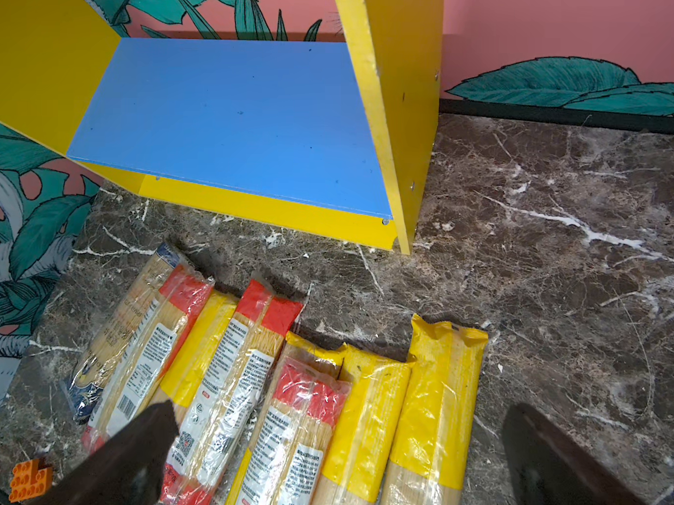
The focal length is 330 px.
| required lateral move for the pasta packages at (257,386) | left |
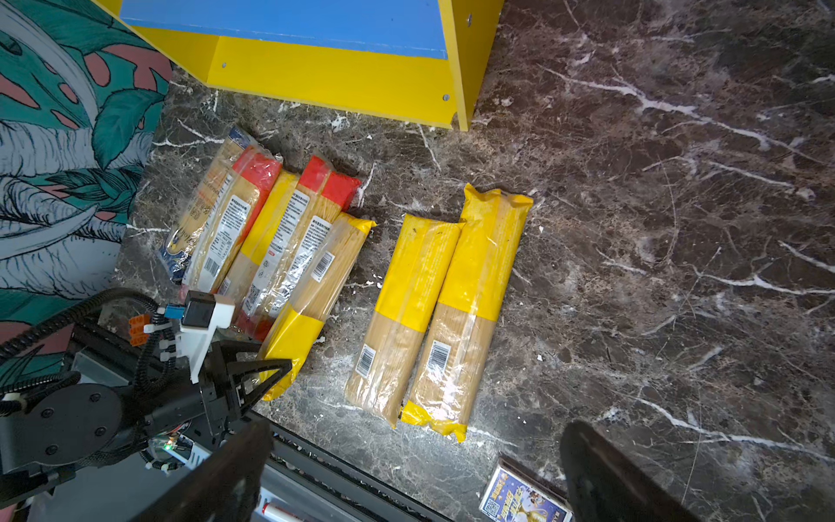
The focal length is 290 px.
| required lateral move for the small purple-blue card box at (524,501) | right |
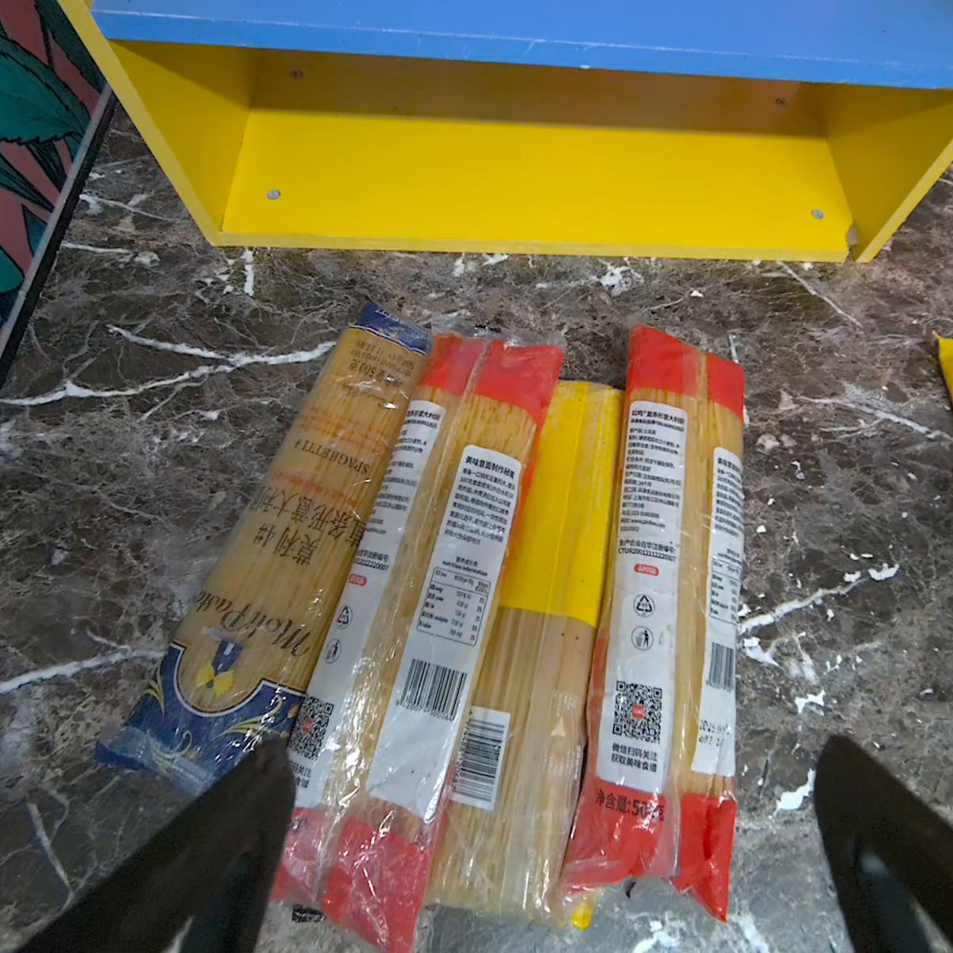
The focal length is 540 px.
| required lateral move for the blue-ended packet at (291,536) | left |
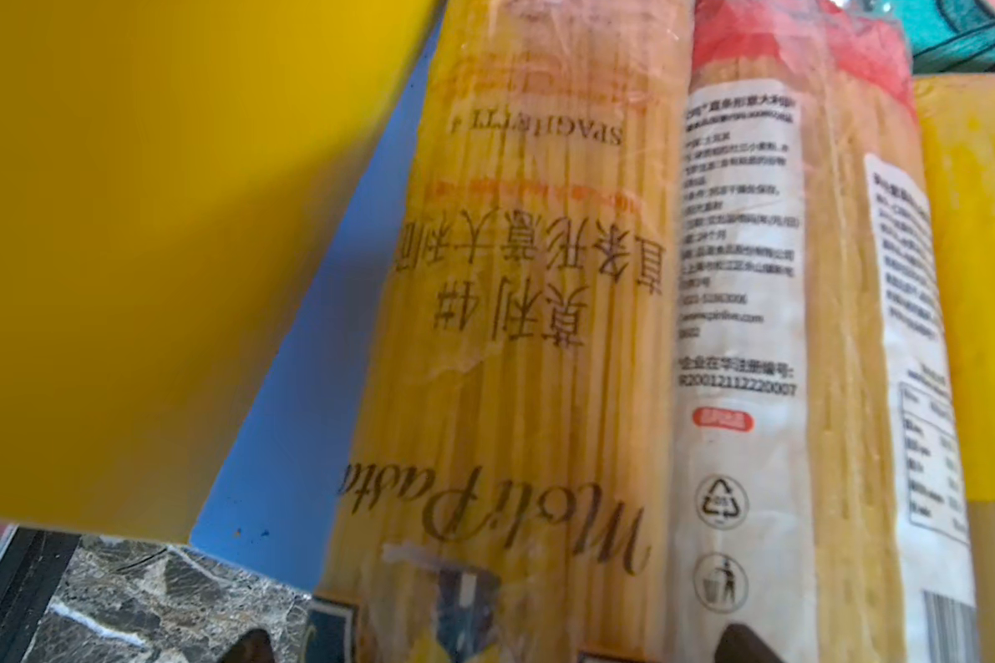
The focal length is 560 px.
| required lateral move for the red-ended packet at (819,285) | right |
